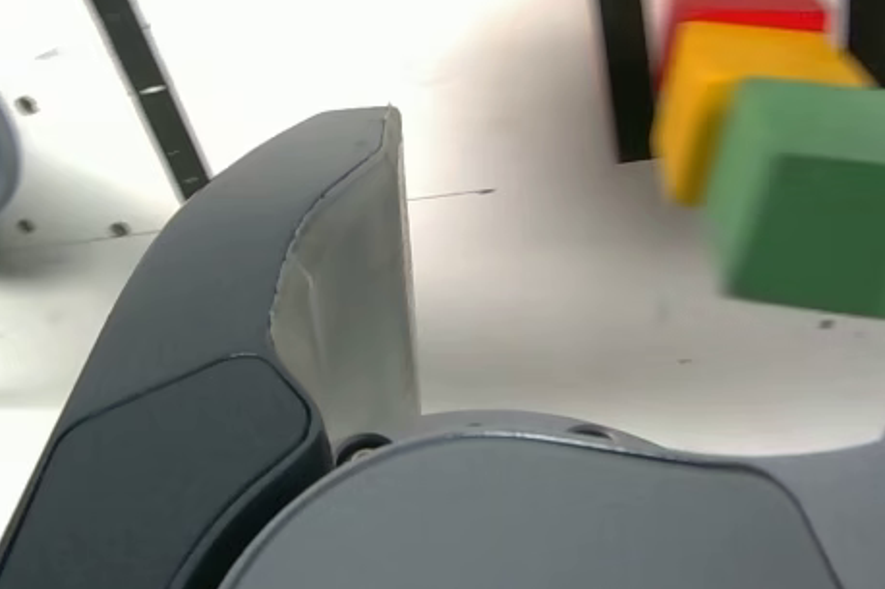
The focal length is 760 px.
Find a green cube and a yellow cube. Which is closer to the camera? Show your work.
Green cube: at (837, 188), depth ≈ 14.4 cm
Yellow cube: at (717, 56), depth ≈ 19.7 cm
Depths: 14.4 < 19.7
Answer: green cube
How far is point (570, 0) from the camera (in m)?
0.264
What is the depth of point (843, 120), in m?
0.153
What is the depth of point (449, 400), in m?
0.378
